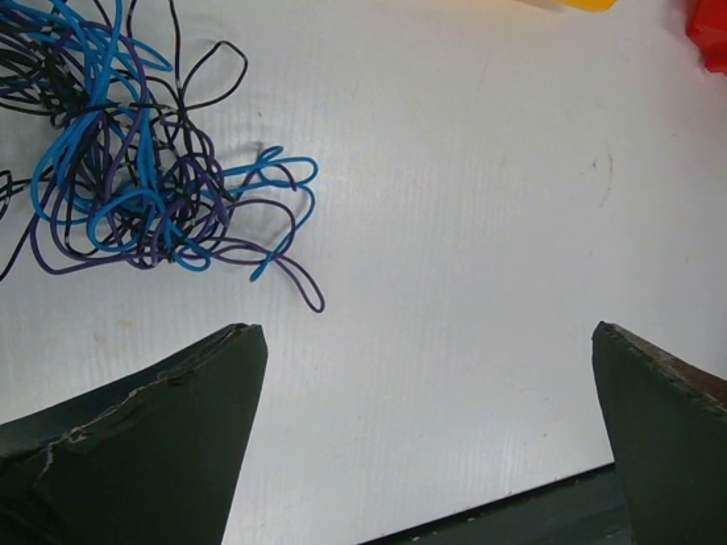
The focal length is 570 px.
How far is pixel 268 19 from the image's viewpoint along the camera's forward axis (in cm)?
24.6

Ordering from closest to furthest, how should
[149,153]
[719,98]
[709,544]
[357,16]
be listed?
[709,544] → [149,153] → [357,16] → [719,98]

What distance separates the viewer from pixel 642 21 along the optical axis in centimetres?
34.2

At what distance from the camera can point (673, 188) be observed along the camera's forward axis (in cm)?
39.4

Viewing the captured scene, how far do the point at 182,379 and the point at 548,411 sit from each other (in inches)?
13.08

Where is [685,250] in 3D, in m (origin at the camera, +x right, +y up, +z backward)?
(0.251, 0.017, -0.419)

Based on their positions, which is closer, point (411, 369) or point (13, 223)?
point (13, 223)

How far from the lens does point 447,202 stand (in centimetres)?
30.9

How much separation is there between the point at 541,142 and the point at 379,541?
0.258 metres

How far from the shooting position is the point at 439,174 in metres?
0.302

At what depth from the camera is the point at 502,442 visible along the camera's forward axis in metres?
0.373

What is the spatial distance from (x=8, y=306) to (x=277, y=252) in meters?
0.103

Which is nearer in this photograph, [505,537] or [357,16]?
[357,16]

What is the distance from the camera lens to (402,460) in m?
0.337

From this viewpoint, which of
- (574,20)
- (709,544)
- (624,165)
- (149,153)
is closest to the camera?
(709,544)

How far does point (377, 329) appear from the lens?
0.308 metres

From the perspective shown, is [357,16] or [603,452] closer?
[357,16]

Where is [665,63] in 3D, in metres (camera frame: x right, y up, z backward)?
(0.203, 0.141, -0.360)

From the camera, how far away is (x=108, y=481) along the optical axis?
0.085m

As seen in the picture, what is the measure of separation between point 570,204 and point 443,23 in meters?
0.141

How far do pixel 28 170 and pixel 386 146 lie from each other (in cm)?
14.9

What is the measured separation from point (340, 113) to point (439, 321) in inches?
5.04

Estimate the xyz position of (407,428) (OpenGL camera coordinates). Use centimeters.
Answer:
(2.6, -9.1, -33.4)
